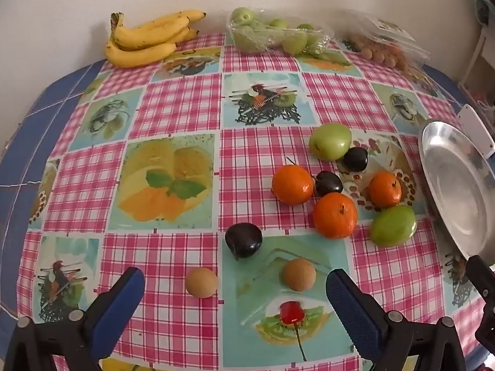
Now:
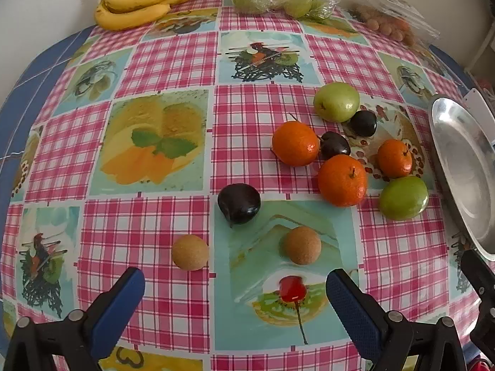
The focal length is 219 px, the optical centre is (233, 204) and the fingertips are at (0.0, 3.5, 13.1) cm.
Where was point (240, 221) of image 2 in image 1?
[245, 255]
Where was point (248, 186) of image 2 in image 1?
[251, 225]
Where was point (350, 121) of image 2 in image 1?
[343, 158]
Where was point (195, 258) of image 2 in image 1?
[206, 287]
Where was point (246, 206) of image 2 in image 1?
[250, 242]
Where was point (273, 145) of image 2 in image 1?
[273, 187]
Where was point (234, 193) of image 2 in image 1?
[239, 231]
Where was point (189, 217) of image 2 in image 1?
[200, 252]
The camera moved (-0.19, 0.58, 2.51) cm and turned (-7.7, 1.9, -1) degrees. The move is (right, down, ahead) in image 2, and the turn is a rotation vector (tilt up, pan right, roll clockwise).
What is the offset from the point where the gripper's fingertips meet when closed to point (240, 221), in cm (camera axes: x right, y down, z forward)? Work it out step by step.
Match in image 1: (245, 255)
Lens distortion: small
Corrected for the turn = (245, 255) rotated by (7.7, -1.9, 1) degrees = (237, 225)
Disparity in y = 225 - 221 = 4 px, too small to triangulate
Estimated depth ≈ 15.1 cm
Right of the camera = (x - centre x) * depth / focal length = (240 - 233) * 15.1 / 219 = 0.5 cm
Down from the camera = (y - centre y) * depth / focal length = (221 - 204) * 15.1 / 219 = 1.2 cm
Offset = (right, down, depth) - fingertips = (0.5, 1.2, 15.1) - (0.0, 3.5, 13.1) = (0.5, -2.3, 2.0) cm
If I closed now, would that point be between the fingertips? no
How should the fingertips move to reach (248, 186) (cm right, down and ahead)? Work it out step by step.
Match in image 1: (251, 225)
Lens distortion: small
Corrected for the turn = (251, 225) rotated by (7.7, -1.9, 1) degrees = (244, 196)
Disparity in y = 196 - 186 = 10 px
Pixels from centre = 196 - 204 = -8 px
Depth = (focal length * move down - pixels from centre * move ahead) / disparity = (219 * 0.58 - (-8) * 2.51) / 10 = (127.02 - (-20.08)) / 10 = 147.1 / 10 = 14.7 cm
Right of the camera = (x - centre x) * depth / focal length = (248 - 233) * 14.7 / 219 = 1.0 cm
Down from the camera = (y - centre y) * depth / focal length = (186 - 204) * 14.7 / 219 = -1.2 cm
Offset = (right, down, depth) - fingertips = (1.0, -1.2, 14.7) - (0.0, 3.5, 13.1) = (1.0, -4.7, 1.6) cm
If I closed now, would that point be between the fingertips? no
